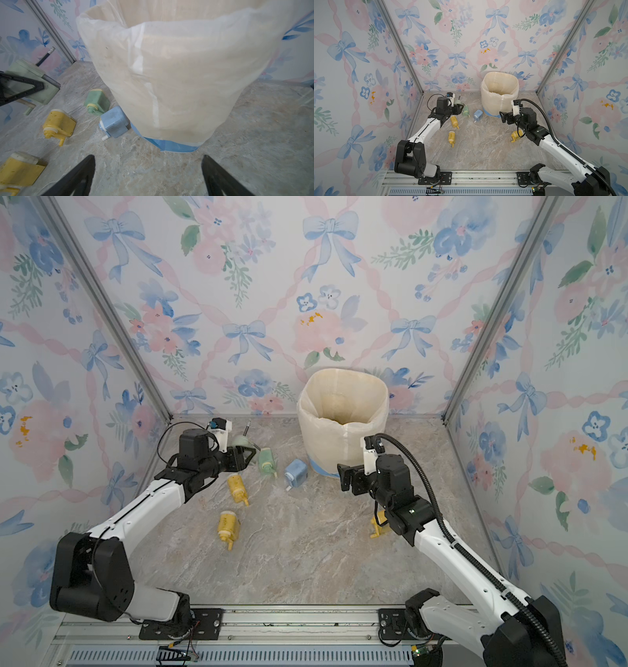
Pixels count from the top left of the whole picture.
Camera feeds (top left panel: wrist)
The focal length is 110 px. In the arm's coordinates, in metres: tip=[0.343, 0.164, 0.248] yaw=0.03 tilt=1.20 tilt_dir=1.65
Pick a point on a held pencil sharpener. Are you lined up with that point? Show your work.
Held pencil sharpener: at (32, 74)
Spot straight below the gripper: (164, 188)
Offset right in the image ≈ -0.260 m
Offset up in the image ≈ 0.168 m
Image right, in the arm's axes = (cos(yaw), sin(yaw)) = (cos(0.03), sin(0.03)) = (1.000, 0.030)
Image up, in the arm's axes = (-sin(yaw), cos(yaw)) = (-0.030, 1.000)
Move = offset right × image right + offset up × image up = -0.260 × (1.000, 0.030) + 0.168 × (-0.030, 1.000) = (-0.265, 0.160) m
Target = tip + move = (0.343, 0.164) + (-0.265, 0.160) = (0.078, 0.324) m
Length of the move = √((-0.265)² + 0.160²) = 0.310 m
Lined up (within 0.02 m)? 0.310 ≥ 0.02, so no
